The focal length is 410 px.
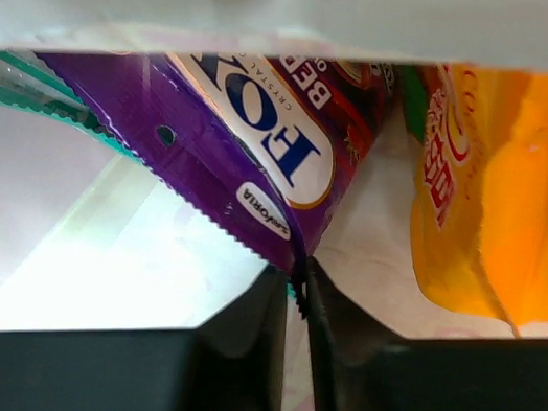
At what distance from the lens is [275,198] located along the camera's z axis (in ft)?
0.406

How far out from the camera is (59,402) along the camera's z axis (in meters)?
0.032

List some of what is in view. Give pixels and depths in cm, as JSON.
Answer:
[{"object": "orange packet", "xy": [520, 214], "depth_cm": 9.4}, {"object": "purple packet", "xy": [249, 153], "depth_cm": 11.7}]

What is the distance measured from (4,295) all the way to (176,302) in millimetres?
106

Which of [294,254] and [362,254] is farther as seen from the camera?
[362,254]

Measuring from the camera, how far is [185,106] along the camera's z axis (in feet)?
0.376

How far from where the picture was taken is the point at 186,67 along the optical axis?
0.110 m

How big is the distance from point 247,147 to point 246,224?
0.075 feet

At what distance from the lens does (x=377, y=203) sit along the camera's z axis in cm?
19.2

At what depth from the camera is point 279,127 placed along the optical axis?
0.122m

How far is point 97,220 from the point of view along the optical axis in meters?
0.247

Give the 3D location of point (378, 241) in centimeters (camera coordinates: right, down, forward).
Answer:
(4.8, 1.6, 18.8)

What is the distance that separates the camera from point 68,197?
0.254m

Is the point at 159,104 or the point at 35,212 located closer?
the point at 159,104

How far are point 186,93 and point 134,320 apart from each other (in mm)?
156

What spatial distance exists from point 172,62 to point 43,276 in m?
0.189

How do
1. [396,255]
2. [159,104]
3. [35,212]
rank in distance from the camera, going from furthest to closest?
[35,212] → [396,255] → [159,104]

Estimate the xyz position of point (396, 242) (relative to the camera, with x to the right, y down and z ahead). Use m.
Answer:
(0.056, 0.017, 0.185)
